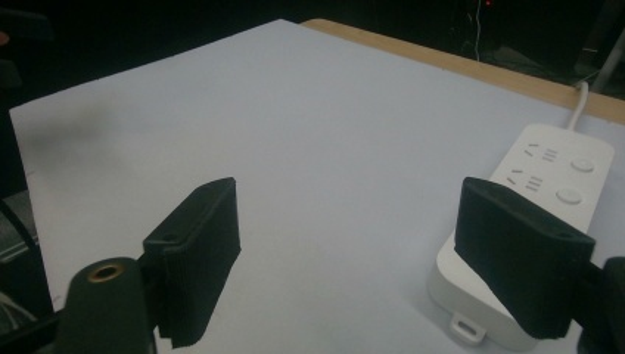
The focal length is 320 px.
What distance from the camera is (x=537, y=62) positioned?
5.528ft

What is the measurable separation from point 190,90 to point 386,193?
343 mm

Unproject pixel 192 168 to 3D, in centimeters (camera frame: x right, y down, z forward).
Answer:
(-12.6, -0.8, 33.6)

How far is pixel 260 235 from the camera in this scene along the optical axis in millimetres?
264

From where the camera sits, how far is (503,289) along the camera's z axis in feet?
0.259

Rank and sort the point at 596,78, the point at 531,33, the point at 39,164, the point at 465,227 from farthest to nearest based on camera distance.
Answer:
the point at 531,33 > the point at 596,78 > the point at 39,164 > the point at 465,227

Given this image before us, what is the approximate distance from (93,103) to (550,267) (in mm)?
561

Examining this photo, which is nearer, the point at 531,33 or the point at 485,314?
the point at 485,314

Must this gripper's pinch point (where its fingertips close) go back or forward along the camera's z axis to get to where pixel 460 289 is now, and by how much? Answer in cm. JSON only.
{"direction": "forward", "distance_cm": 7.1}

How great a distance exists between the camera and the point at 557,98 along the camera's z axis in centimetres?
40.6

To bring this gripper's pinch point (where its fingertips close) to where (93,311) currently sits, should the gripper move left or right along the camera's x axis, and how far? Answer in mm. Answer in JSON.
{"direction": "left", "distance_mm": 44}

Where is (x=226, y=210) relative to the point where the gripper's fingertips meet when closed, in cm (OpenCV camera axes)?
(-3.2, 0.2, -2.6)

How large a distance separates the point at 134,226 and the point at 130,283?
0.842 ft

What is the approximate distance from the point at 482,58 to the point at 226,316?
2097 mm

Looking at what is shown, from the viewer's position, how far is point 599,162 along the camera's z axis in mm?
252

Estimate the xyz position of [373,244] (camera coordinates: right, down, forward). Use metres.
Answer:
(0.048, 0.052, 0.248)

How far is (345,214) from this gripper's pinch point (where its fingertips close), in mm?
164

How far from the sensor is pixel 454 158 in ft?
1.031

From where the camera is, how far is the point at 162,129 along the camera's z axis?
1.317 feet

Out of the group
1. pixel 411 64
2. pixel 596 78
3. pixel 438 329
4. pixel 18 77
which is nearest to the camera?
pixel 438 329

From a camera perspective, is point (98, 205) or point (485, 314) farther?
point (98, 205)

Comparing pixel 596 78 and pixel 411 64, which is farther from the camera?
pixel 596 78

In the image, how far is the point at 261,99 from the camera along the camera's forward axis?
0.437 m

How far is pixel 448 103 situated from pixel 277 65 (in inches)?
10.82

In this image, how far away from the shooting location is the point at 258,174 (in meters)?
0.321

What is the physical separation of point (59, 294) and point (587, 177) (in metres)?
0.406

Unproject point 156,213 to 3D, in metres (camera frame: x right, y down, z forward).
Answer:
(-0.142, 0.033, 0.292)
